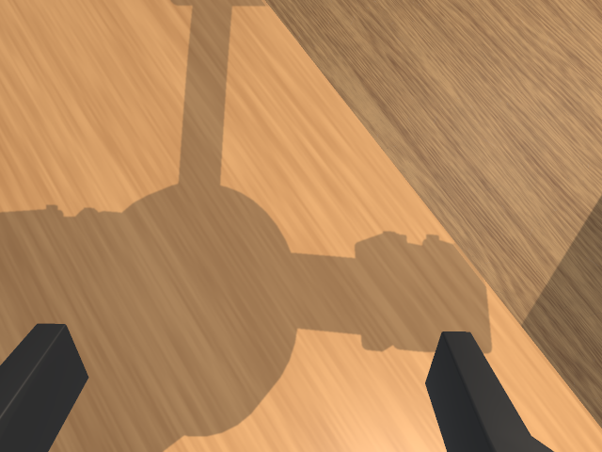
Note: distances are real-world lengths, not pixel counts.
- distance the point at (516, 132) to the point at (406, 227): 1.042 metres.
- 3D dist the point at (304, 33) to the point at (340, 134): 1.086 metres.
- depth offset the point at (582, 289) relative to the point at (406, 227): 0.776 metres.
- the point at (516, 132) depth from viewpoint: 1.010 metres.
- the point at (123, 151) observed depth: 0.167 metres.
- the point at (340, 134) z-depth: 0.161 metres.
